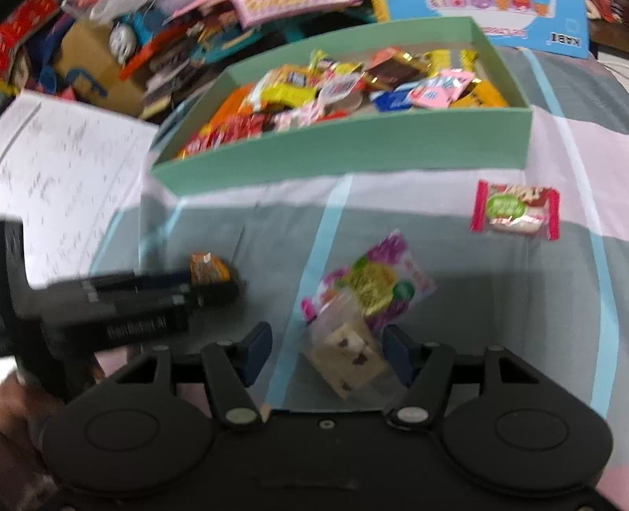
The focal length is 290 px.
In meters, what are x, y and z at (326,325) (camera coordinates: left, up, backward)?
(-0.001, -0.040, -0.174)

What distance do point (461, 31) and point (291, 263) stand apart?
36.3 cm

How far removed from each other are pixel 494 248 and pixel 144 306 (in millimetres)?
213

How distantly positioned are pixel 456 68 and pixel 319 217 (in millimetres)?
219

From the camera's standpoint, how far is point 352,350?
0.158 meters

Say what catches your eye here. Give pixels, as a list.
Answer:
- clear-ended cookie packet (354, 314)

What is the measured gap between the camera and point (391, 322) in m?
0.177

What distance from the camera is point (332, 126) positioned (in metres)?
0.199

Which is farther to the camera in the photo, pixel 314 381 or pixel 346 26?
pixel 346 26

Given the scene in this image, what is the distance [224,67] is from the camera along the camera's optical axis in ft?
1.746

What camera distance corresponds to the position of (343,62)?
348 millimetres

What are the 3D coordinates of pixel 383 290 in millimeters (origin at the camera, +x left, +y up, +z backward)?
(-37, -20, -181)

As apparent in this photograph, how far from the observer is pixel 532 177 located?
0.588ft

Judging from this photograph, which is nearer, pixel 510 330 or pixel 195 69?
pixel 510 330

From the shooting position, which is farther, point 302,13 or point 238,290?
point 302,13

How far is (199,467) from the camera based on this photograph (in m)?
0.039

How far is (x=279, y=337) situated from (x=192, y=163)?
0.196 metres

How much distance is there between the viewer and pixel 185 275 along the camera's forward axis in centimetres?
23.1
